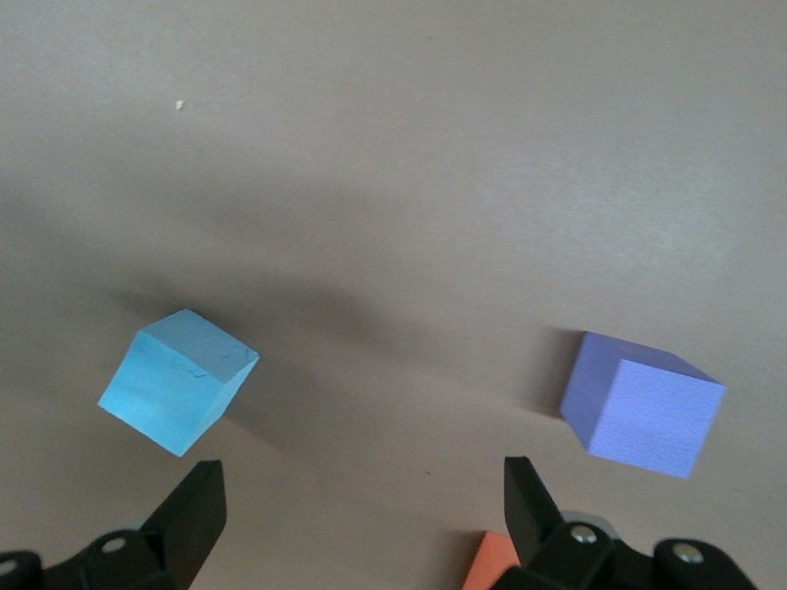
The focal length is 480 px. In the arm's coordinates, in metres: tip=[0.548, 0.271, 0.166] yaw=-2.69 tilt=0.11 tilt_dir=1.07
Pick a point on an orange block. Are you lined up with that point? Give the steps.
Orange block: pixel (491, 564)
Going straight down, the gripper lands at: (400, 339)
Gap right in the image ≈ 0.064 m
Gap up in the image ≈ -0.153 m
Image right, in the arm's axes = (cos(yaw), sin(yaw)) = (cos(-2.69), sin(-2.69)) = (-0.900, -0.436)
Image up, in the arm's axes = (-sin(yaw), cos(yaw)) = (0.436, -0.900)
Move = gap right × image right + gap up × image up = 0.064 × (-0.900, -0.436) + (-0.153) × (0.436, -0.900) = (-0.124, 0.110) m
Target = tip + move = (0.548, 0.271) + (-0.124, 0.110) = (0.424, 0.381) m
Length of the move = √((-0.124)² + 0.110²) = 0.166 m
Lined up (within 0.02 m)? 0.166 ≥ 0.02, so no
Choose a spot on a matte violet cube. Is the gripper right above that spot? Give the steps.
Matte violet cube: pixel (642, 403)
Going straight down, the gripper lands at: (400, 339)
Gap right in the image ≈ 0.140 m
Gap up in the image ≈ -0.019 m
Image right, in the arm's axes = (cos(yaw), sin(yaw)) = (cos(-2.69), sin(-2.69)) = (-0.900, -0.436)
Image up, in the arm's axes = (-sin(yaw), cos(yaw)) = (0.436, -0.900)
Move = gap right × image right + gap up × image up = 0.140 × (-0.900, -0.436) + (-0.019) × (0.436, -0.900) = (-0.134, -0.044) m
Target = tip + move = (0.548, 0.271) + (-0.134, -0.044) = (0.414, 0.227) m
Length of the move = √((-0.134)² + (-0.044)²) = 0.141 m
Lined up (within 0.02 m)? 0.141 ≥ 0.02, so no
